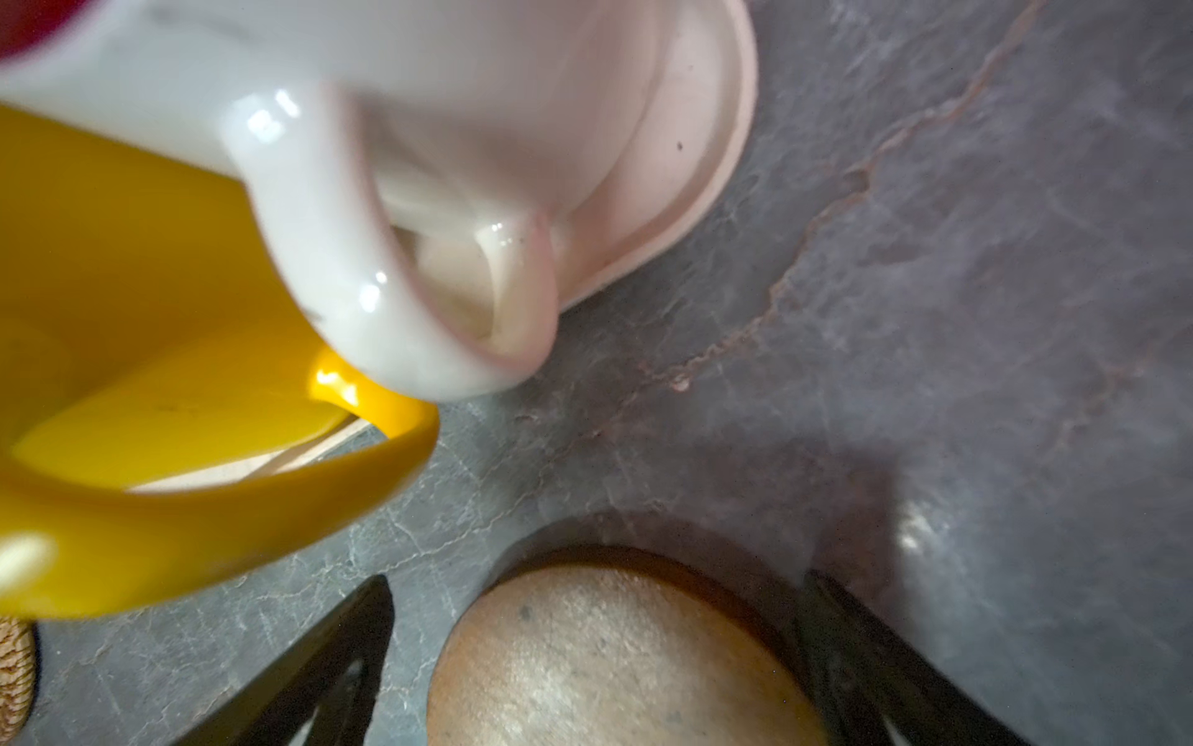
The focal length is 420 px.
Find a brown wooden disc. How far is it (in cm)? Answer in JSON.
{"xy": [590, 654], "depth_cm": 10.2}
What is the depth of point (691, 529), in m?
0.104
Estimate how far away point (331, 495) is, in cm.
6.4
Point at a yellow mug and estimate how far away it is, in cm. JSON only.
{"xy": [168, 368], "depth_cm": 7.0}
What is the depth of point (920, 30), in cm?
8.4
